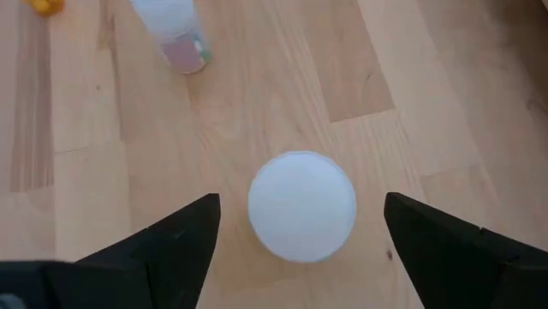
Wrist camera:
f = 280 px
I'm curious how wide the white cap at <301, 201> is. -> 4.3 centimeters
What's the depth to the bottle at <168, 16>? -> 14.5 centimeters
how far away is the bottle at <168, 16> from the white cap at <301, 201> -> 11.9 centimeters
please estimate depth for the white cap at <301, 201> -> 11.2 centimeters
